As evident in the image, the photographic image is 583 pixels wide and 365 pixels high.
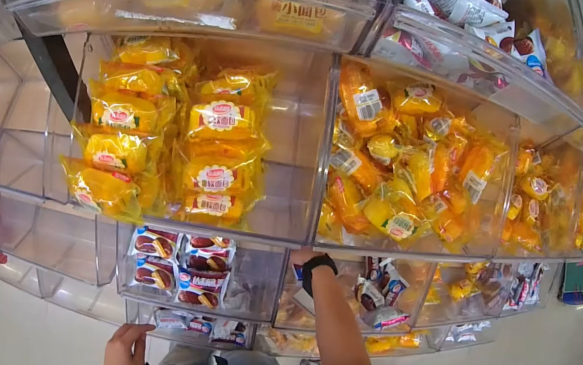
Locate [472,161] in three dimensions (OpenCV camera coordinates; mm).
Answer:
(282, -32, 399)

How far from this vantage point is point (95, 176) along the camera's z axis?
0.265 m

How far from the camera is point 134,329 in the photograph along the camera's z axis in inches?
13.81

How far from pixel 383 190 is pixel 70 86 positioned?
1.339ft

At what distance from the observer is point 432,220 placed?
1.360 feet

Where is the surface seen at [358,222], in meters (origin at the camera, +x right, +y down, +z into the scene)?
(0.095, 0.055, 0.409)

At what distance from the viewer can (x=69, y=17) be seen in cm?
16.5

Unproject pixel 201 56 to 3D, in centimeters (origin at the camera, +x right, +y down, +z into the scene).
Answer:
(-12.3, -18.0, 38.3)

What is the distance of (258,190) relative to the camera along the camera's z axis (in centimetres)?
37.5

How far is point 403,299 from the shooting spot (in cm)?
64.2

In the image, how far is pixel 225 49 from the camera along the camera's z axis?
38.8 centimetres

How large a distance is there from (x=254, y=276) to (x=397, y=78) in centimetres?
58.6

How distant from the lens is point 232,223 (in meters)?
0.368

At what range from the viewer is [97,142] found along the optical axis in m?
0.272
